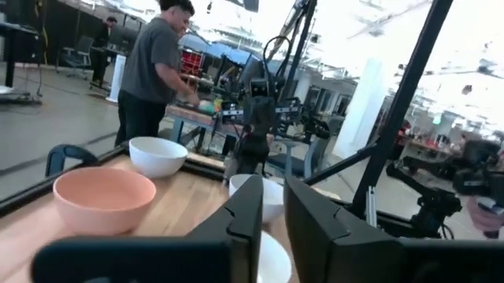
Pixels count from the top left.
> What sign is the white bowl at pixel (153,160)'s horizontal offset from centre if leftward counts as positive, negative or positive?
positive
> Moving the white bowl at pixel (153,160) away from the photo's centre by pushing: which side is the pusher on, right or left?
right
